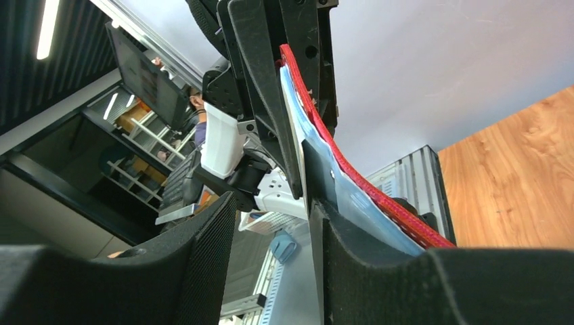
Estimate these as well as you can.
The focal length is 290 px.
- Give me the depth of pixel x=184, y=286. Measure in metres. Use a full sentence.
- In camera coordinates, pixel x=184, y=286 has a depth of 0.068 metres.
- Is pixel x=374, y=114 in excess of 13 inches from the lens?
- Yes.
